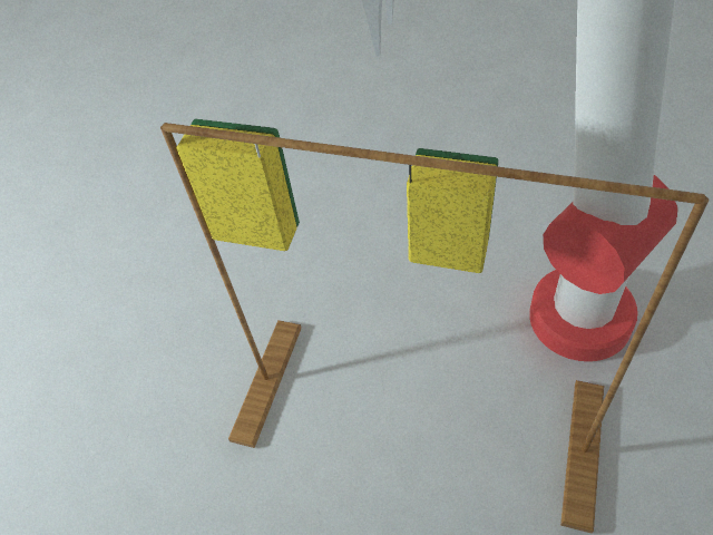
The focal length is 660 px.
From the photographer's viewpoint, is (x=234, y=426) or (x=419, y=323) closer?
(x=234, y=426)

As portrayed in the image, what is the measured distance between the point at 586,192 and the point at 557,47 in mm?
616

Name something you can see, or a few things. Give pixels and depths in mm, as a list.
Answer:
- sponge [241,186]: 499 mm

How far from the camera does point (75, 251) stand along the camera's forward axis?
3.064 ft

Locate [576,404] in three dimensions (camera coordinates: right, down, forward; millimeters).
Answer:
(239, 148, 718)

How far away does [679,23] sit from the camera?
113.6cm

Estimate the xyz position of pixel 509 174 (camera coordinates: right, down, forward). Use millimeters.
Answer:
(96, -58, 414)

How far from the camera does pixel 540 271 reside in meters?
0.844

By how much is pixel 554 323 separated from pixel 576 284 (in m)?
0.091

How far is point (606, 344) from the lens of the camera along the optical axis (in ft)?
2.409

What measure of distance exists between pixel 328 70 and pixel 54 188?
486mm

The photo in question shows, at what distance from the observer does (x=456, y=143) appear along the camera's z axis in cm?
100.2

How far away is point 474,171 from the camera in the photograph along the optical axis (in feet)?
1.377

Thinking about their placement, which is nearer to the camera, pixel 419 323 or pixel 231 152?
pixel 231 152

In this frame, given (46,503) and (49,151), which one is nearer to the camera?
(46,503)

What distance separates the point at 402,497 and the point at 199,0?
1060mm

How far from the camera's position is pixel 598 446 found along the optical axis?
68.8 cm

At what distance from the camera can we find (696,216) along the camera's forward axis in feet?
1.306
